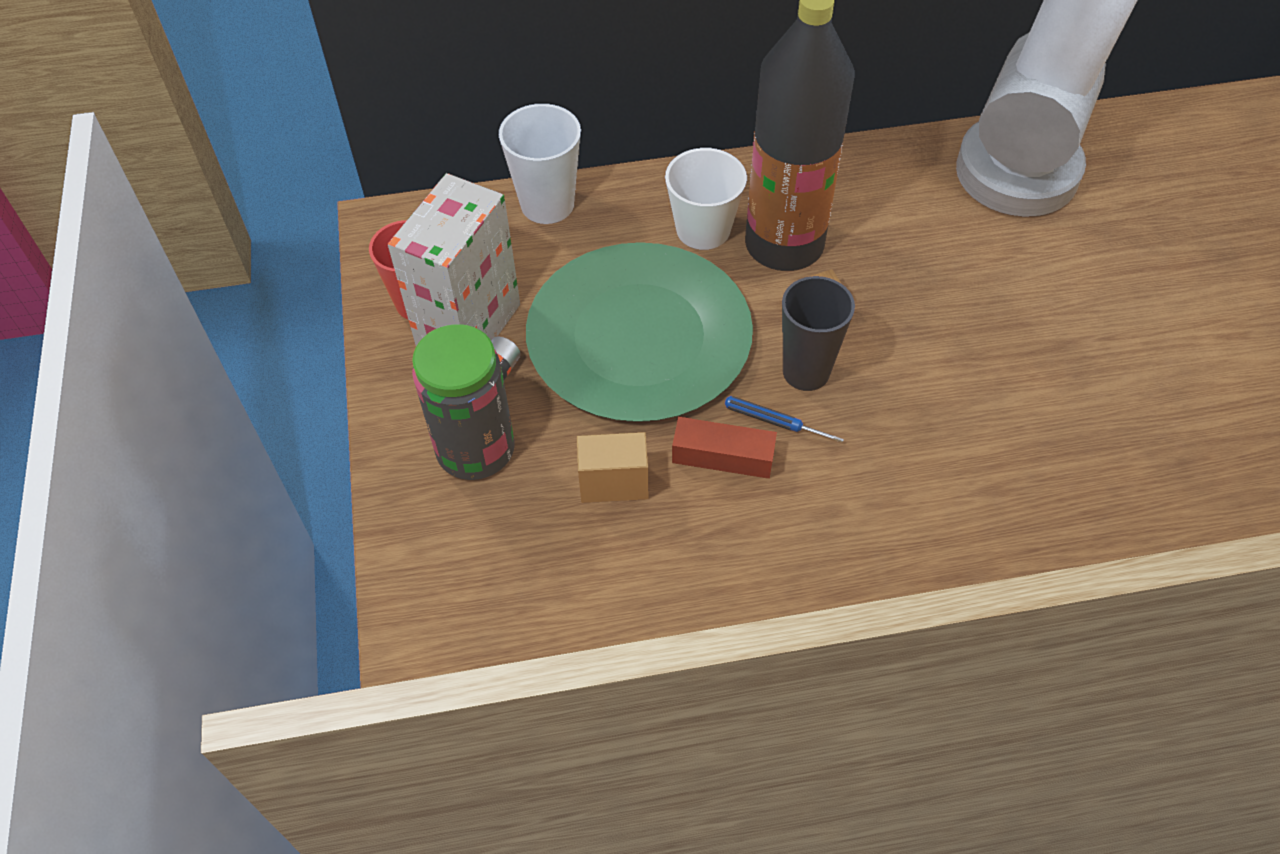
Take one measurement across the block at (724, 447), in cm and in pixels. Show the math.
Actual size ≈ 9.3 cm
Opposite edges: (674, 439), (772, 455)
Size in the image = √((772 - 674)² + (455 - 439)²) = 99 px
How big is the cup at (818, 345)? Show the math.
Actual size ≈ 11.3 cm
Opposite edges: (818, 276), (818, 388)
Size in the image = 388 - 276 = 112 px
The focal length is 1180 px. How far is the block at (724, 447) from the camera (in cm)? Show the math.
Distance from the camera = focal length · actual size / size in the image = 1180 · 9.3 / 99 = 110.8 cm
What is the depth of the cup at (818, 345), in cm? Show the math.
Distance from the camera = focal length · actual size / size in the image = 1180 · 11.3 / 112 = 119.1 cm
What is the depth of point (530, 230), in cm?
131.4
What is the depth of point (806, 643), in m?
0.63
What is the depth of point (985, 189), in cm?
130.6
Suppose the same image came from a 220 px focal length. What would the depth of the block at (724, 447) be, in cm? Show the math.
Distance from the camera = focal length · actual size / size in the image = 220 · 9.3 / 99 = 20.7 cm
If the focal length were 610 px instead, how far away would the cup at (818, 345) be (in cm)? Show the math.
Distance from the camera = focal length · actual size / size in the image = 610 · 11.3 / 112 = 61.5 cm
